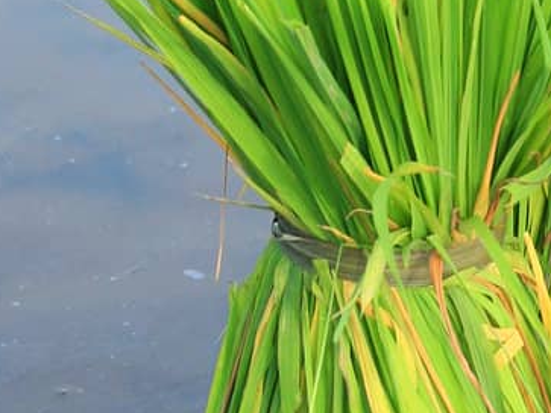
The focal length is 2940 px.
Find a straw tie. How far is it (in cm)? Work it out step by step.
Pixel: (401, 264)
Edges: (273, 237), (488, 260)
Size in pixels = √((488 − 273)² + (260 − 237)²) = 216 px
Physical size ≈ 5.4 cm
Distance from the camera = focal length × physical size / size in pixels = 2940 × 5.4 / 216 = 73.5 cm
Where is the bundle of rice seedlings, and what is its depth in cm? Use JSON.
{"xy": [407, 362], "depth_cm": 73.2}
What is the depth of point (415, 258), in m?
0.731
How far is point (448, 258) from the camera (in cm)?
73.9
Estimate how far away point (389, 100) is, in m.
0.693
